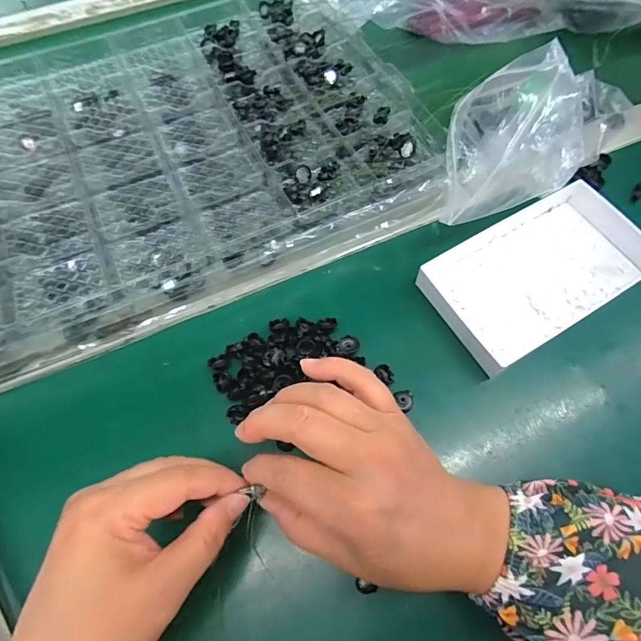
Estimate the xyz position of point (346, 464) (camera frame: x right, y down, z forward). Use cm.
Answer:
(1.2, 6.5, 18.7)

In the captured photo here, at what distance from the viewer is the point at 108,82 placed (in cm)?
42.9

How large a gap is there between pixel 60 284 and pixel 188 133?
7.08 inches

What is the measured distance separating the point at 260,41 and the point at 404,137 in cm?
22.9

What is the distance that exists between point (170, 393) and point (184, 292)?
8.1 centimetres

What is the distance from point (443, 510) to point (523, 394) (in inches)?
5.66

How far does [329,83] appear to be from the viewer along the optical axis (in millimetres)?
402

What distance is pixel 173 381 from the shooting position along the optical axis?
1.073ft

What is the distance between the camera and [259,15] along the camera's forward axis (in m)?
0.45

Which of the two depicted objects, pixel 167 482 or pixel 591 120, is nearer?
pixel 167 482

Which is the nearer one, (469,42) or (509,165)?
(509,165)

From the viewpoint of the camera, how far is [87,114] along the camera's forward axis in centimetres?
41.0

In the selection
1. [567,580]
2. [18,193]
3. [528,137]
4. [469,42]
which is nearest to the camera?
[567,580]

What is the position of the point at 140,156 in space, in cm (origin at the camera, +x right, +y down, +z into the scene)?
(-16.0, -14.7, 38.3)

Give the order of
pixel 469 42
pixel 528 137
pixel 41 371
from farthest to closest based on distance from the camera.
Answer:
pixel 469 42 → pixel 41 371 → pixel 528 137

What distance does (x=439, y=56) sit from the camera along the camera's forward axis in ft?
1.70

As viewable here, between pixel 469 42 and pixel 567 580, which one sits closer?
pixel 567 580

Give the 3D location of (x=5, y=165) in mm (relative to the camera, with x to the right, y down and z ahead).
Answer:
(-273, -135, 379)

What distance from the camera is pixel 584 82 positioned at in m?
0.38

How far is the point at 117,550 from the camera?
0.596ft

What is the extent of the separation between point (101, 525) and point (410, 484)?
0.446 feet

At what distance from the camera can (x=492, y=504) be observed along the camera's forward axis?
0.22m

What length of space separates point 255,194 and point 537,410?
0.919 ft
